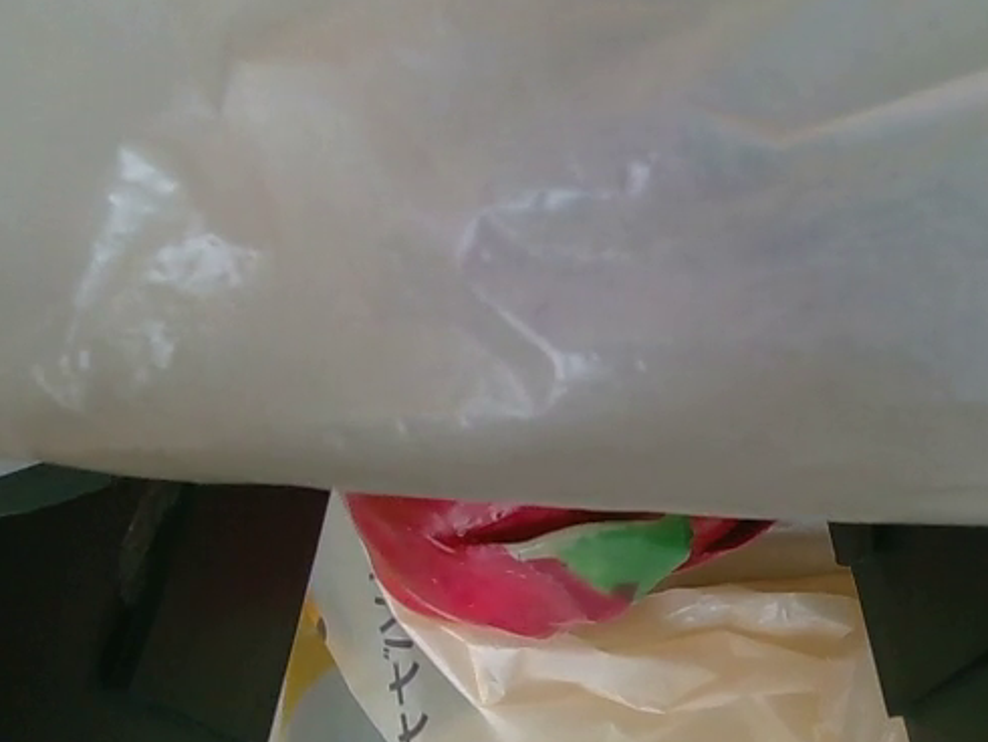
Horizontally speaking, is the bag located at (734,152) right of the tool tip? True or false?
True.
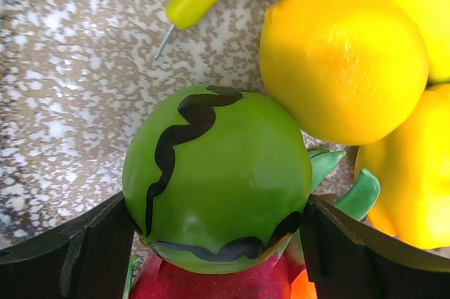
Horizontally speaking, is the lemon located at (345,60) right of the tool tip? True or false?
True.
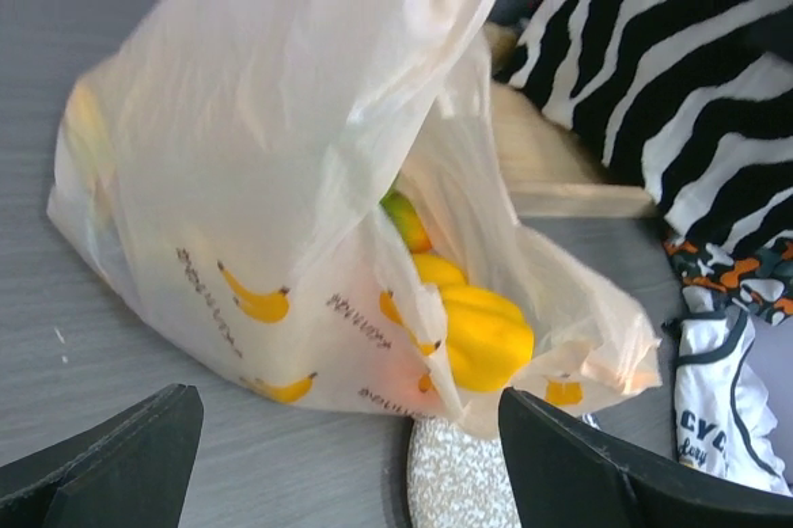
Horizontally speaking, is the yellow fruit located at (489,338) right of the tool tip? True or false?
True.
